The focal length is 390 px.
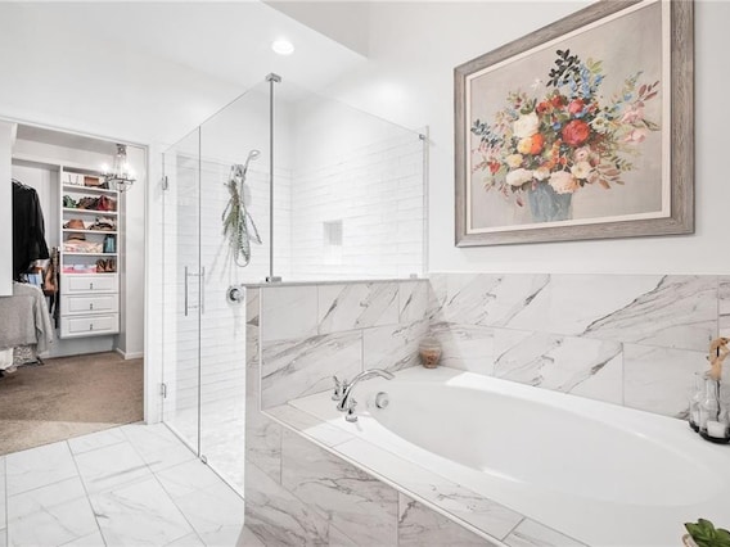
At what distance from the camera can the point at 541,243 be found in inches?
74.7

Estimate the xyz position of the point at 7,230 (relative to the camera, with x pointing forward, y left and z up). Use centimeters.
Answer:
(318, 295, 36)

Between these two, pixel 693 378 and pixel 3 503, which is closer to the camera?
pixel 693 378

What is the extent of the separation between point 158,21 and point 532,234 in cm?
246

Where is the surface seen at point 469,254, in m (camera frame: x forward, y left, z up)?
(2.19, -0.58, 0.10)

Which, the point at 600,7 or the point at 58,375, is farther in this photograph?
the point at 58,375

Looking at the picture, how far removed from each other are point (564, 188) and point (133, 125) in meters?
2.61

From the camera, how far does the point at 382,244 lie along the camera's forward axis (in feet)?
7.86

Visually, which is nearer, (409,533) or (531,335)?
(409,533)

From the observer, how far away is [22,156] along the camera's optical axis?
4.22 metres

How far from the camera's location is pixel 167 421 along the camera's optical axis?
265cm

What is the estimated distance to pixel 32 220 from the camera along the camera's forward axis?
13.4 feet

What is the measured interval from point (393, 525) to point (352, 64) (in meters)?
2.80

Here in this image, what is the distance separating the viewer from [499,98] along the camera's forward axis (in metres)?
2.02

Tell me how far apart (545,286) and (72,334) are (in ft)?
16.3

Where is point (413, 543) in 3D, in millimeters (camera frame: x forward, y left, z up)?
(1007, -123, -692)

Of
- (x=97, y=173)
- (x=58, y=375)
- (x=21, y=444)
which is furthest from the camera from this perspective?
(x=97, y=173)

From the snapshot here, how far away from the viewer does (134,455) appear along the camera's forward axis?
2.21 m

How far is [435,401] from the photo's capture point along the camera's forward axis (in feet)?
6.23

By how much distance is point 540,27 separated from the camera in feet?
6.14

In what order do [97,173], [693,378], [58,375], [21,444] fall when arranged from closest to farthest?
[693,378] → [21,444] → [58,375] → [97,173]

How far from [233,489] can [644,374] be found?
6.25ft

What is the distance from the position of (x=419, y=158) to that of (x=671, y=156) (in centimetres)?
123
